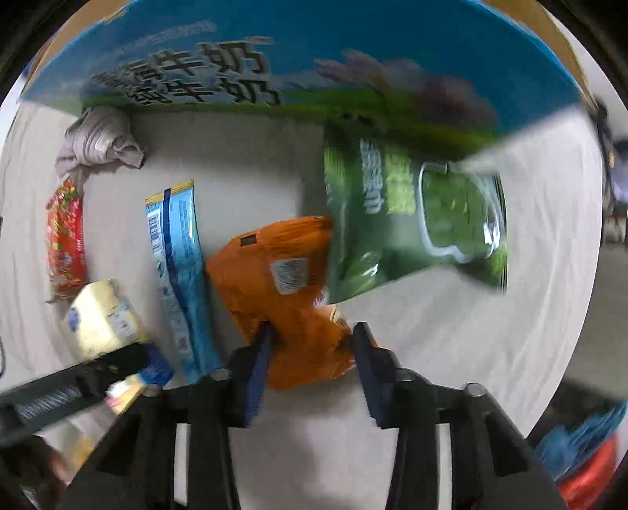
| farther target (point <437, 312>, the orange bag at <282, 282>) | point <437, 312> |
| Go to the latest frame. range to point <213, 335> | 143 mm |
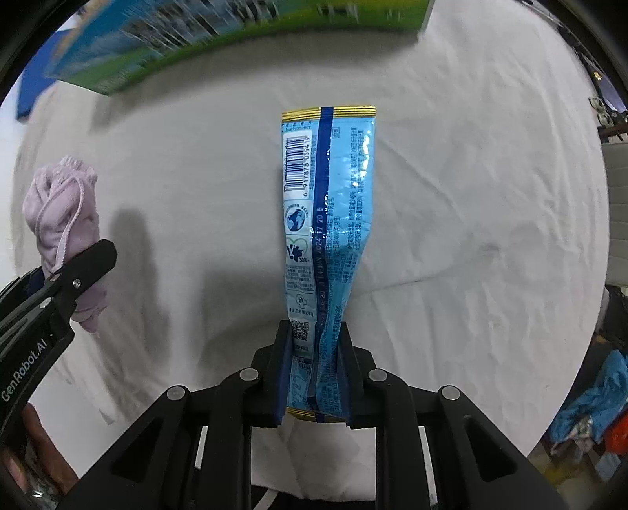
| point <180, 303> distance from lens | 172 mm |
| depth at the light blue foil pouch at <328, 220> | 90 mm |
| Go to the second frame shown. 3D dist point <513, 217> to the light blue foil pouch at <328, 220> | 154 mm |
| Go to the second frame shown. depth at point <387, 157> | 144 mm |
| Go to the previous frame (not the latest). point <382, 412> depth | 67 mm |
